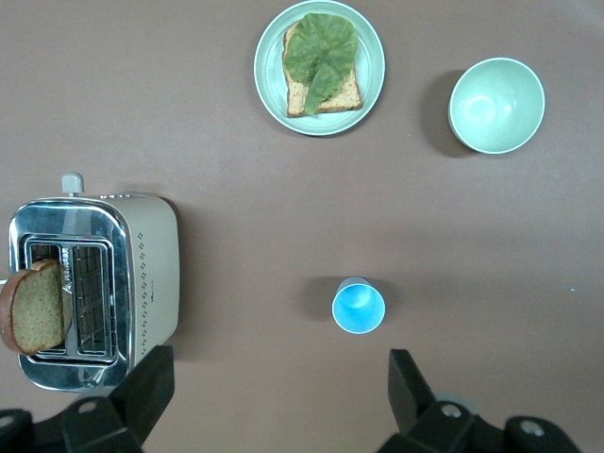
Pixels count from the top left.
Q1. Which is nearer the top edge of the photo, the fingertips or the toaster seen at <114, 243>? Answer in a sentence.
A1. The toaster seen at <114, 243> is closer to the top edge than the fingertips.

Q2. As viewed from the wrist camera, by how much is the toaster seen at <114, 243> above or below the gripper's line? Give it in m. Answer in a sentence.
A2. In the end effector frame, the vertical misalignment between the approach axis and the toaster seen at <114, 243> is 0.022 m up.

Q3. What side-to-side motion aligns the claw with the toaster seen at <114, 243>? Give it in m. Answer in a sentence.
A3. The lateral move that lines the hand up with the toaster seen at <114, 243> is 0.224 m to the left.

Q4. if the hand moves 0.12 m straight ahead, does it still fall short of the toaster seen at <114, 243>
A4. Yes

